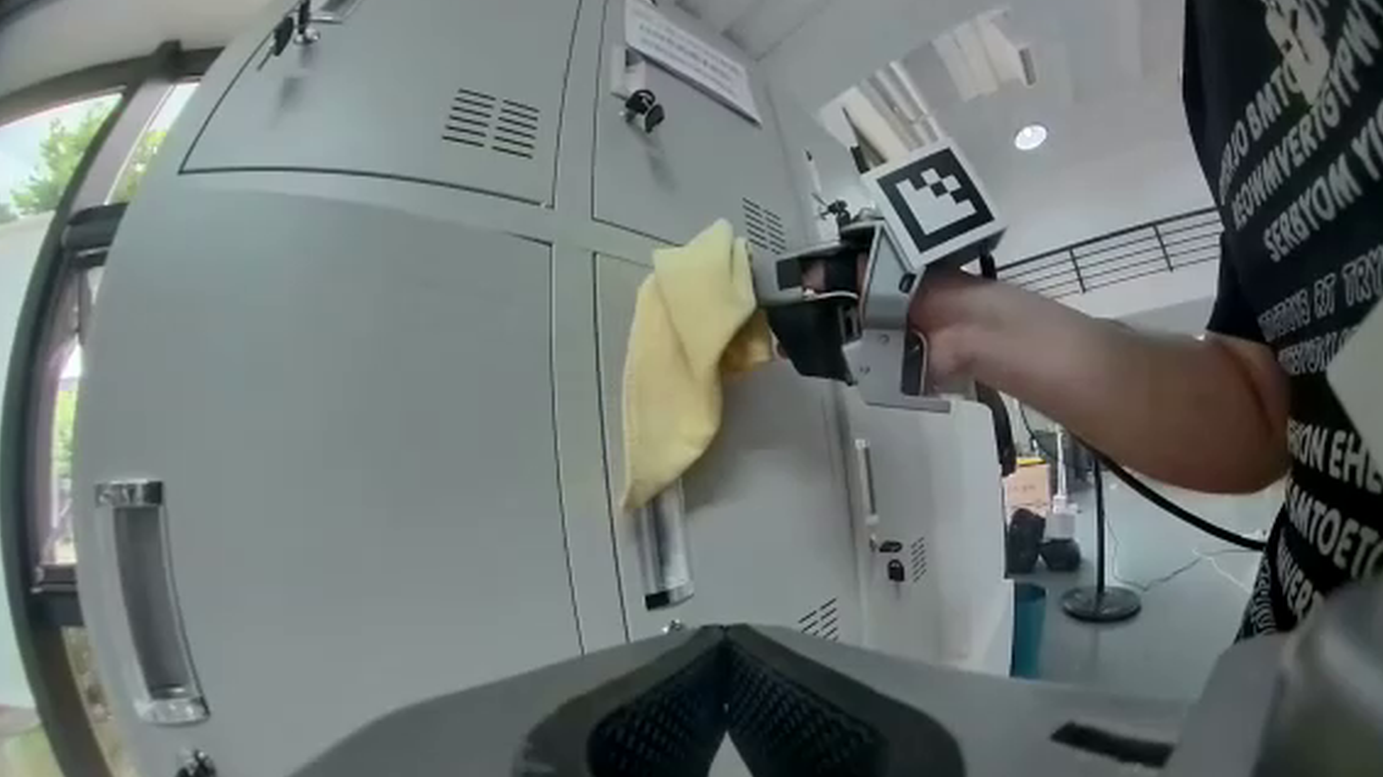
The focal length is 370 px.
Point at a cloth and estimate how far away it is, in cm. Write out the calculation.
Position in the image: (680, 350)
Edges: (626, 364), (753, 366)
Size in pixels = sqrt((753 - 626)^2 + (366 - 364)^2) = 127 px
Actual size ≈ 8.9 cm
Depth = focal length * actual size / size in pixels = 370 * 8.9 / 127 = 25.9 cm
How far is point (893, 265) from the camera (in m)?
0.184
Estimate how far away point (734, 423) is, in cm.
31.1
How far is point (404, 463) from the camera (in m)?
0.152
